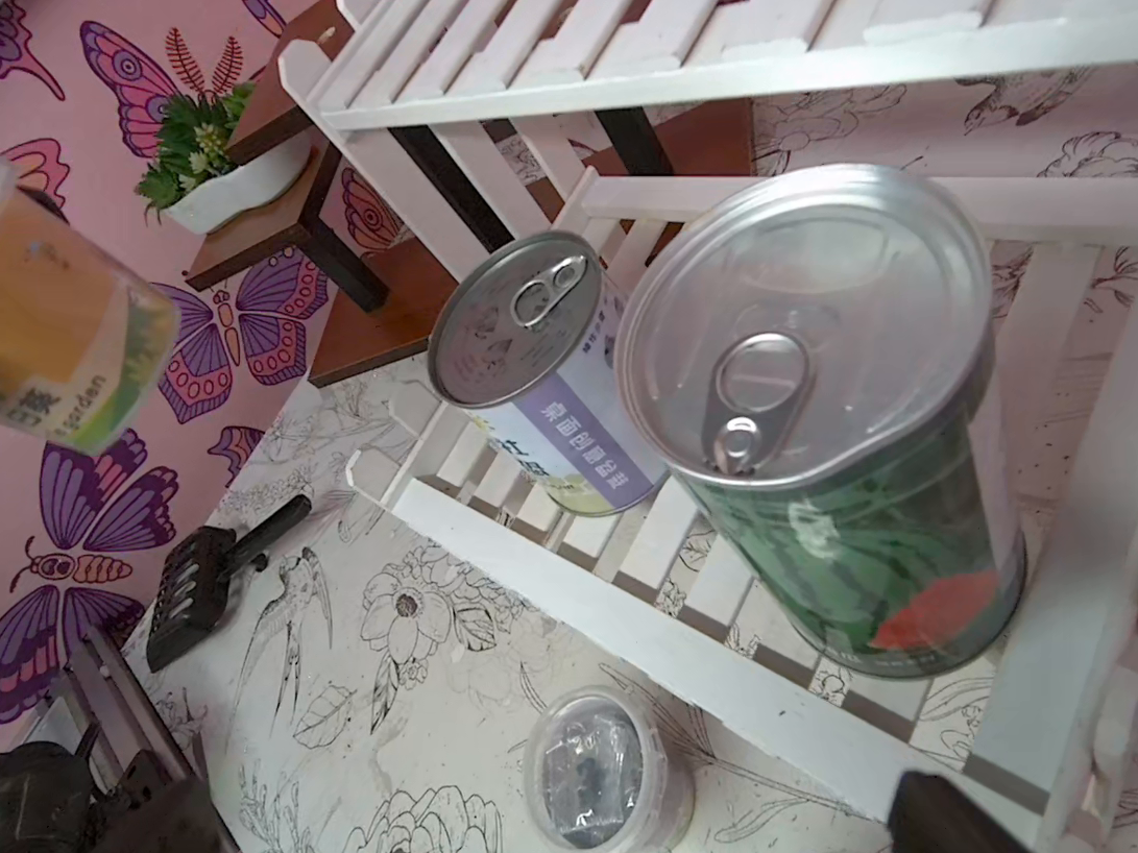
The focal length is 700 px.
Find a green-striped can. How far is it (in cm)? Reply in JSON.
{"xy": [806, 330], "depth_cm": 14.3}
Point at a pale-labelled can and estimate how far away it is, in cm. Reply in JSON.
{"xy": [522, 346], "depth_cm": 24.9}
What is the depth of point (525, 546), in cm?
29.5
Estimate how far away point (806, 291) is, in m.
0.148
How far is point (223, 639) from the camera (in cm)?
61.6
